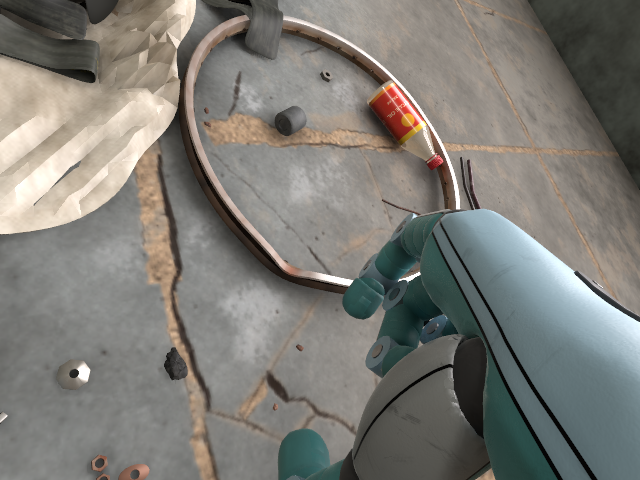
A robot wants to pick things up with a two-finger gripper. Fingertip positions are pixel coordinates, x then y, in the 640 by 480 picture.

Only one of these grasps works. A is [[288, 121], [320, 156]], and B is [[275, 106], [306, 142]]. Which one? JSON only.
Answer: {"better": "B", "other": "finger_hits_object"}

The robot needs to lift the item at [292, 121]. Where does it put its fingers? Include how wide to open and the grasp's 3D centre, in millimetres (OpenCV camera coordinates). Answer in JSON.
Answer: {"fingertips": [[277, 111], [299, 139]], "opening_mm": 57, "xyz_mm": [-50, -184, 693]}

